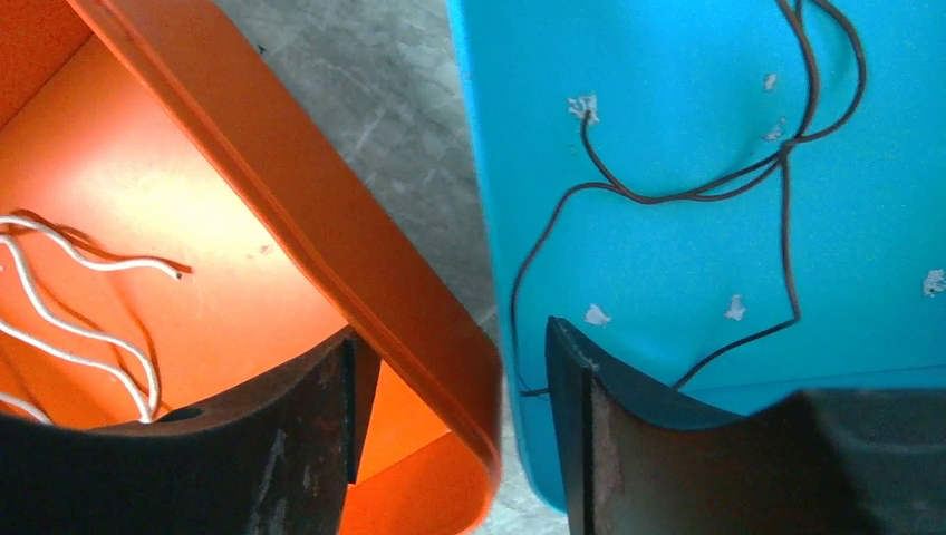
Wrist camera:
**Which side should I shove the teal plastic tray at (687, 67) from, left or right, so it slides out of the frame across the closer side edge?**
left

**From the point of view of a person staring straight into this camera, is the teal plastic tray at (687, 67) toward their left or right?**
left

